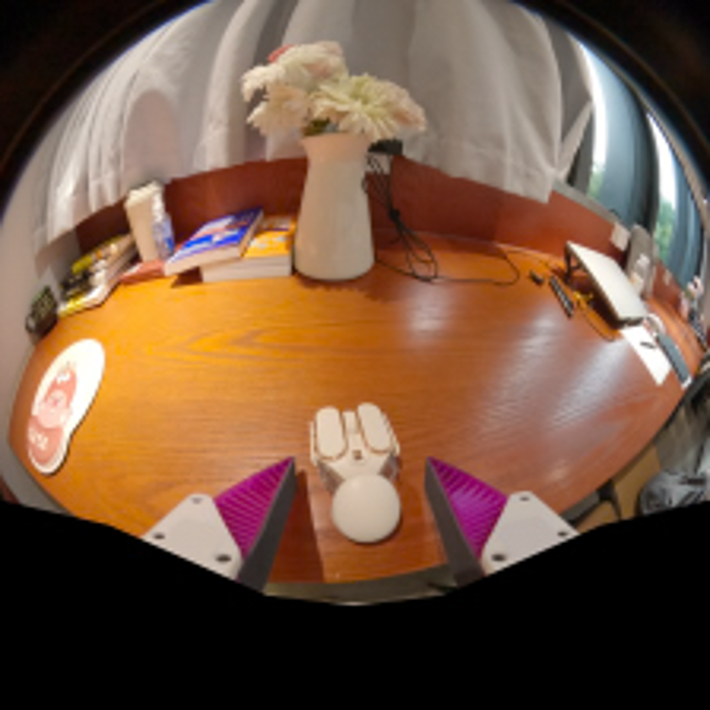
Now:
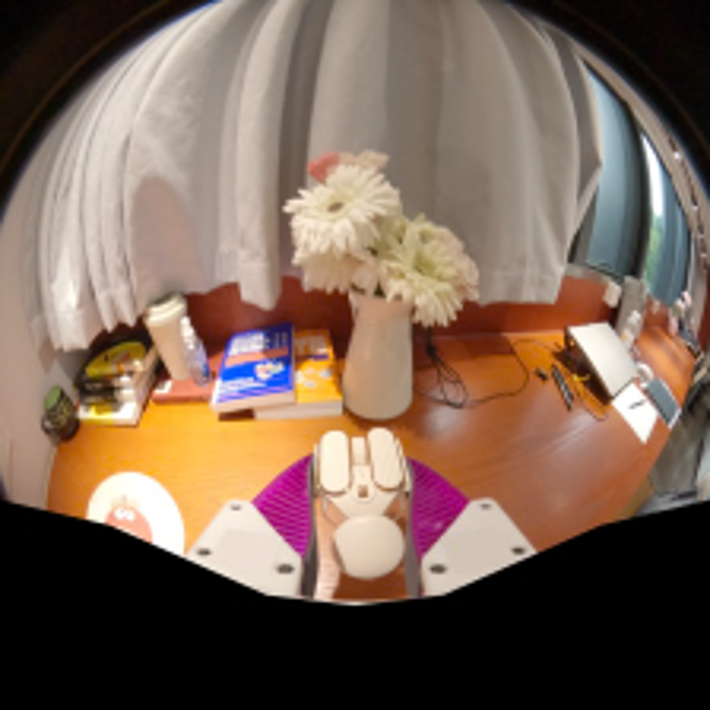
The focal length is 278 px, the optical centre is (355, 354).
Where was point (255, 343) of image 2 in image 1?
[221, 223]
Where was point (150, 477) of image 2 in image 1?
[95, 340]
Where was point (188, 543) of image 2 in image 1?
[100, 394]
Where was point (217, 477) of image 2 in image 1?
[149, 330]
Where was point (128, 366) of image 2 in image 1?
[105, 251]
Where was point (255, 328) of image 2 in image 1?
[227, 213]
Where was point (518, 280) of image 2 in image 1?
[497, 163]
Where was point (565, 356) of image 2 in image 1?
[566, 275]
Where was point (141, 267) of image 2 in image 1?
[128, 157]
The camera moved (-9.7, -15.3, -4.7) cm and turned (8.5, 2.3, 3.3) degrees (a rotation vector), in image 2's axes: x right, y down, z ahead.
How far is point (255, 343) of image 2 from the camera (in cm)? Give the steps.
In image 1: (221, 223)
Lens distortion: too large to triangulate
Depth by eye ≈ 53.0 cm
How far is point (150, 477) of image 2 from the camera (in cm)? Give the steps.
In image 1: (95, 340)
Lens distortion: too large to triangulate
Depth by eye ≈ 31.6 cm
